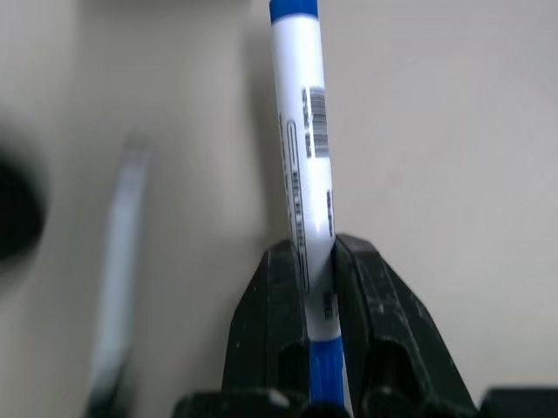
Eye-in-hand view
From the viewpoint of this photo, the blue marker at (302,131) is 92 mm away.
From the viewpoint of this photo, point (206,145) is 121 mm away.
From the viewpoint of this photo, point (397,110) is 116 mm away.
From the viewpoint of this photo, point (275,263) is 82 mm away.
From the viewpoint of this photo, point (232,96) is 120 mm away.
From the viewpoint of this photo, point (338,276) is 91 mm away.
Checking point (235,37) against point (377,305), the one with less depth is point (377,305).
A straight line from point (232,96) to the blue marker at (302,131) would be 41 mm long.
